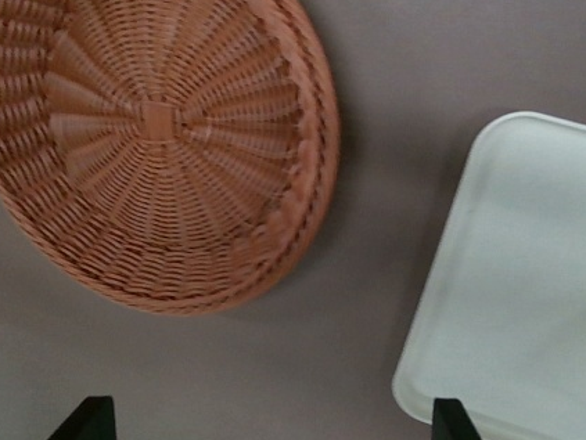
line length the spot at (254, 184) to the tray seen at (536, 267) ... 22 cm
lens-to-tray seen at (536, 267) distance ... 39 cm
farther from camera (the spot at (466, 187) vs the spot at (305, 288)) ... The spot at (305, 288)
the spot at (413, 58) depth value ... 37 cm
depth to the spot at (340, 204) ... 42 cm
the spot at (485, 122) depth from viewpoint ... 37 cm
the spot at (254, 184) distance to camera ... 42 cm
